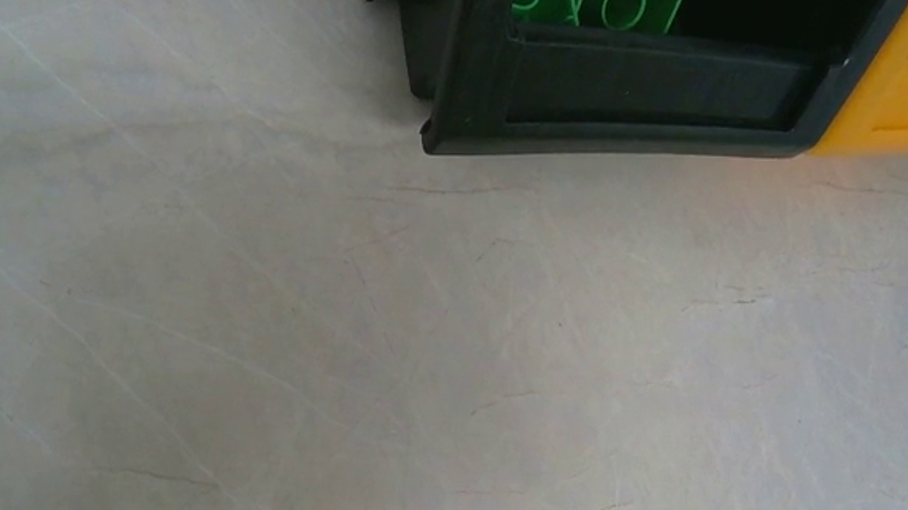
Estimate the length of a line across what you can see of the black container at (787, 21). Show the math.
Actual size: about 12.1 cm
Edges: (405, 48), (877, 48)
Size in the image = 877 - 405 = 472 px
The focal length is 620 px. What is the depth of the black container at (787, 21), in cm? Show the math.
Depth = focal length * actual size / size in the image = 620 * 12.1 / 472 = 15.9 cm
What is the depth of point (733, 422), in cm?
19.1
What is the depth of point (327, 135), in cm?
15.6
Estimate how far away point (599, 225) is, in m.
0.18
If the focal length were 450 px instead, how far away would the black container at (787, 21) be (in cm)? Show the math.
Depth = focal length * actual size / size in the image = 450 * 12.1 / 472 = 11.5 cm
